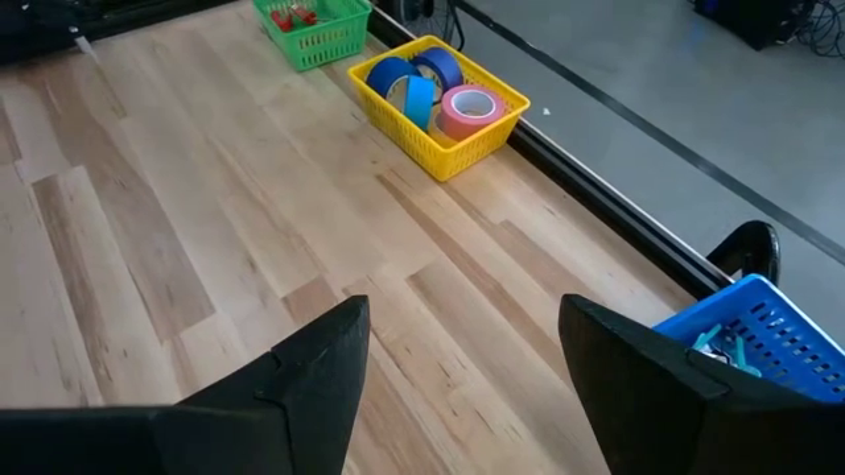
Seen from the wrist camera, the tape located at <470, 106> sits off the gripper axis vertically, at 1.2 in up.
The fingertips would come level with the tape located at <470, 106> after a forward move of 13.4 in.
